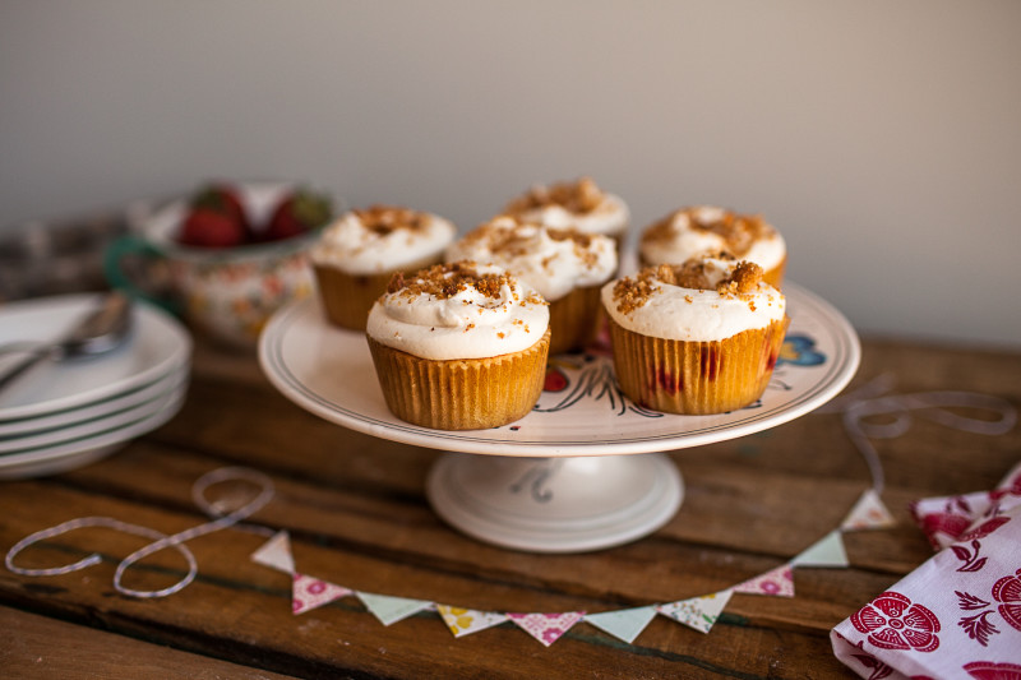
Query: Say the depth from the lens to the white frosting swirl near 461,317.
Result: ~48.8 centimeters
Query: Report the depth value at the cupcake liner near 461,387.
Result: ~49.2 centimeters
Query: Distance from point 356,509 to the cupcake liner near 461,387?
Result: ~11.3 centimeters
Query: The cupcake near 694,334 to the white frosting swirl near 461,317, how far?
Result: ~8.9 centimeters
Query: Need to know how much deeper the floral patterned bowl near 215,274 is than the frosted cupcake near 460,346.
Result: ~20.5 centimeters
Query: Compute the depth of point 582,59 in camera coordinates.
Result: ~70.4 centimeters
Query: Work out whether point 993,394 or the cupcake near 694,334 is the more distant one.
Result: point 993,394
